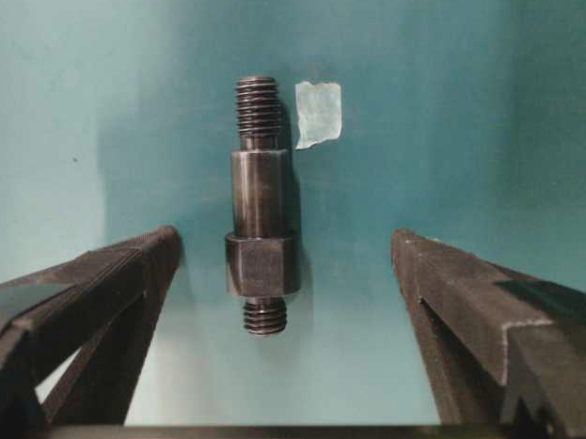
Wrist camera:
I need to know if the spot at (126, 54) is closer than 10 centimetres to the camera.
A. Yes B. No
B.
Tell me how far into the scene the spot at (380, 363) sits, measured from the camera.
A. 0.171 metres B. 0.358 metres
A.
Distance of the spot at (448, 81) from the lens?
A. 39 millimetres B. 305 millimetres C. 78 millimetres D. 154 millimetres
D.
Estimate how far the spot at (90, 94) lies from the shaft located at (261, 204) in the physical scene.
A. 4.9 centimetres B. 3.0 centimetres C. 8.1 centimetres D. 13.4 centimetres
A.
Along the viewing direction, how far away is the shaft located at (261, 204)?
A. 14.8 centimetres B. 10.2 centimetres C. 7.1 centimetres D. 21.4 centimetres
A.
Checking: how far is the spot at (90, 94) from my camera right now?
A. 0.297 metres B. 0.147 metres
B.
